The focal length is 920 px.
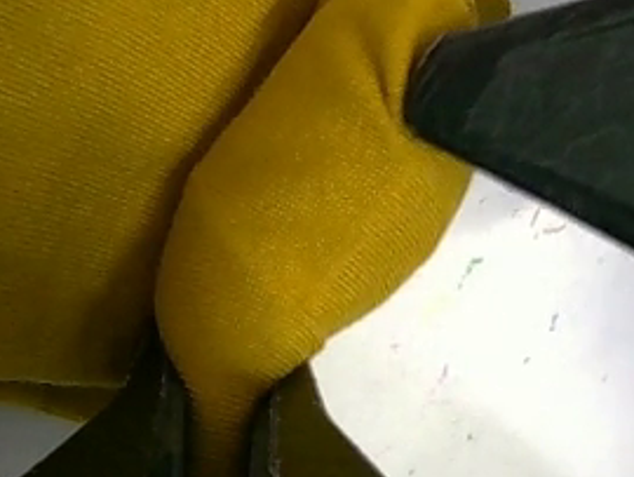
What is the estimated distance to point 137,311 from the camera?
5.21 inches

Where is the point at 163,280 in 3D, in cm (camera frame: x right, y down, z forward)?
(-2.1, 0.6, 12.6)

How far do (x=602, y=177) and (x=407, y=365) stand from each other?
4.68 inches

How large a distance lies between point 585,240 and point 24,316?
0.679 ft

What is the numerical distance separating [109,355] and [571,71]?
74 mm

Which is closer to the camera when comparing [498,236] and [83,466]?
[83,466]

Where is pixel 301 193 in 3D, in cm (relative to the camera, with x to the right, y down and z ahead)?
(-0.2, -0.6, 12.2)

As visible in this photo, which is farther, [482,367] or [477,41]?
[482,367]

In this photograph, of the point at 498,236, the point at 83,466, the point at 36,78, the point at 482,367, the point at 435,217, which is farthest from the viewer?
the point at 482,367

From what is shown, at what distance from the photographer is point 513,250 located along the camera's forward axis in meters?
0.25

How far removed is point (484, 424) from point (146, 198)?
178 mm

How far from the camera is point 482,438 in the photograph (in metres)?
0.28

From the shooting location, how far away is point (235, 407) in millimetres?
111

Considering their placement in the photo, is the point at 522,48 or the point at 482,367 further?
the point at 482,367

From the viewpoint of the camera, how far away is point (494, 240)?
0.24 m

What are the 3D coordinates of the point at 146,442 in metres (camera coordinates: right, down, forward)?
(-0.018, 0.021, 0.095)

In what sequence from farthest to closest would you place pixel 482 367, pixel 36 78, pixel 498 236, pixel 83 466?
1. pixel 482 367
2. pixel 498 236
3. pixel 36 78
4. pixel 83 466

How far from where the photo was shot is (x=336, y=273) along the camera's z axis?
0.404ft

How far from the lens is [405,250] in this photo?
0.13 metres

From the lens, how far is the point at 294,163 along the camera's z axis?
0.12 metres

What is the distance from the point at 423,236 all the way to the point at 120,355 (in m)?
0.05

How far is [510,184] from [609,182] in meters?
0.01

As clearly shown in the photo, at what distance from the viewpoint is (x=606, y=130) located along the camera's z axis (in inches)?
4.48
